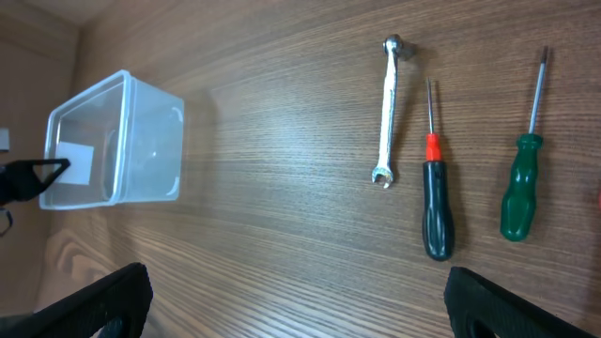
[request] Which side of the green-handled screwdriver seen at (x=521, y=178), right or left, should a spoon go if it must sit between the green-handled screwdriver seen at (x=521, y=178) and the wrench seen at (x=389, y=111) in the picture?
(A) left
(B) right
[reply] A
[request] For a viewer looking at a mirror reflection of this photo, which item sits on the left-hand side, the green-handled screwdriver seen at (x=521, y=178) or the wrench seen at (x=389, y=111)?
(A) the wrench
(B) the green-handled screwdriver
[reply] B
